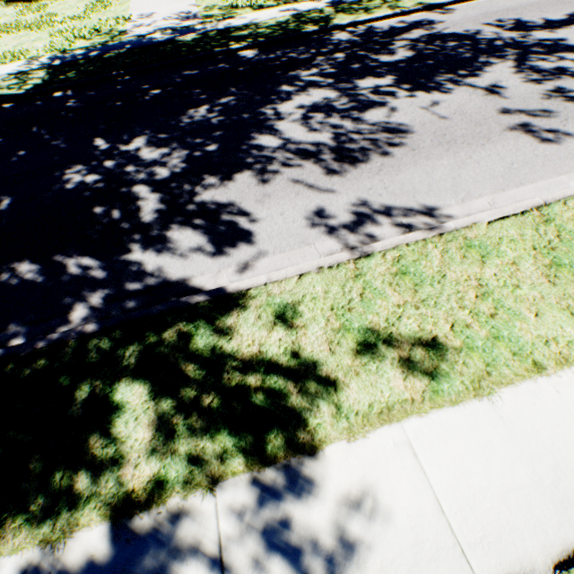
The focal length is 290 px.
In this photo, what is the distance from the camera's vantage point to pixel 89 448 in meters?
2.77

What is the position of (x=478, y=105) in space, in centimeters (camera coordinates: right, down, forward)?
(386, -366, 579)

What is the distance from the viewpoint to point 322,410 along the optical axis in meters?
2.77

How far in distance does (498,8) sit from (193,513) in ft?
47.0

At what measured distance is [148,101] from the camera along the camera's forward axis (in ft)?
24.4

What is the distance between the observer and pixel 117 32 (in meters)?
11.4

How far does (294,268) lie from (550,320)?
9.37 ft

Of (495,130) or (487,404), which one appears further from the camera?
(495,130)

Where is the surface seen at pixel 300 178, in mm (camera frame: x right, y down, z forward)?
(243, -1904, 5016)

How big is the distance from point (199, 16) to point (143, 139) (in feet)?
30.5

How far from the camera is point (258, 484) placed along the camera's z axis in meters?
2.49

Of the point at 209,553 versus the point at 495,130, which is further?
the point at 495,130

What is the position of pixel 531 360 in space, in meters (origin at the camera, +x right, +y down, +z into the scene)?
(2.42, 0.72, 2.84)

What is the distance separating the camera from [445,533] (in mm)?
2201

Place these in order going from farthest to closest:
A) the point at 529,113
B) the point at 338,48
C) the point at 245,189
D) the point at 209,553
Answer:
the point at 338,48, the point at 529,113, the point at 245,189, the point at 209,553

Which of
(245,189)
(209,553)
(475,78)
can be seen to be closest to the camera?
(209,553)

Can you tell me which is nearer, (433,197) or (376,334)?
(376,334)

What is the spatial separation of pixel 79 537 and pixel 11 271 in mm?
3966

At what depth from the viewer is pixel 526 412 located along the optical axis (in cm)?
260

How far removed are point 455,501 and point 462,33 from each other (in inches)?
434

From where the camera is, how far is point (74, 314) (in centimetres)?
384

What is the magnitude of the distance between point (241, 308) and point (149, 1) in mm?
18763

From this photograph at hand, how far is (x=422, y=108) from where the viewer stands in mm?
5914
